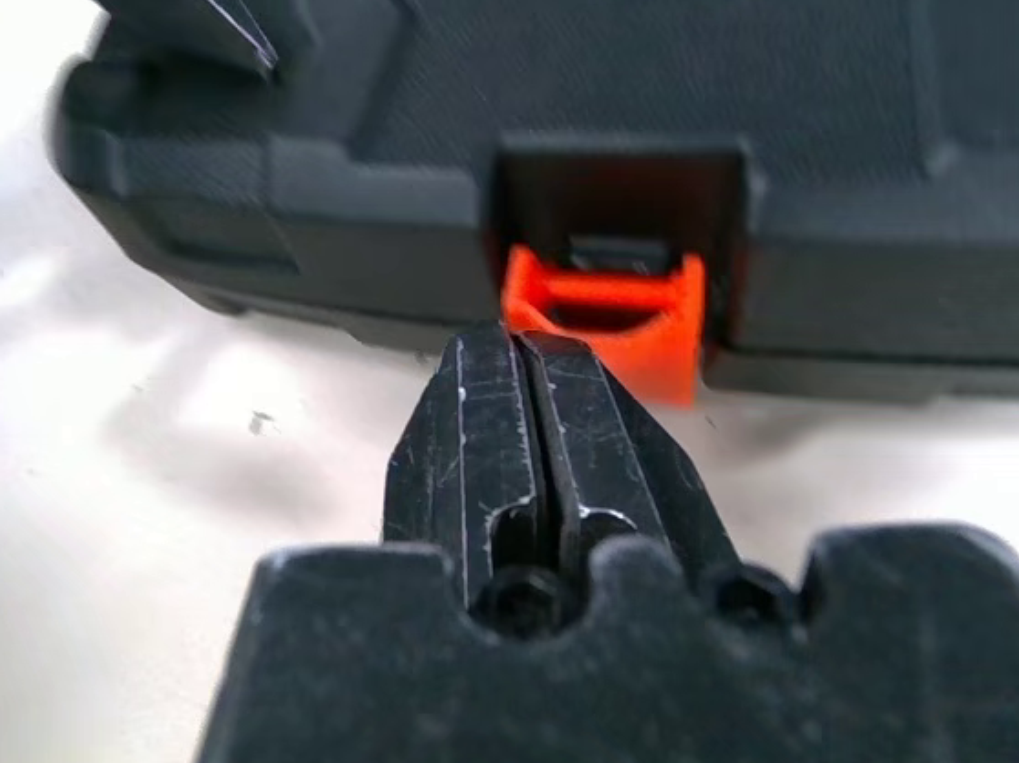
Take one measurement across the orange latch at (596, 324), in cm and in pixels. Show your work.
Actual size ≈ 3.2 cm
Opposite edges: (505, 318), (700, 331)
Size in the image = sqrt((700 - 505)^2 + (331 - 318)^2) = 195 px
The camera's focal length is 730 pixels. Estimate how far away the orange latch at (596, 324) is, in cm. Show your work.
Distance from the camera = focal length * actual size / size in the image = 730 * 3.2 / 195 = 12.0 cm
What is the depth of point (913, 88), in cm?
10.6
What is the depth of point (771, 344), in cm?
12.7
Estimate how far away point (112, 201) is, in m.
0.15
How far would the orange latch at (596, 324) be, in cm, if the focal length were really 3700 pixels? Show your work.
Distance from the camera = focal length * actual size / size in the image = 3700 * 3.2 / 195 = 60.7 cm
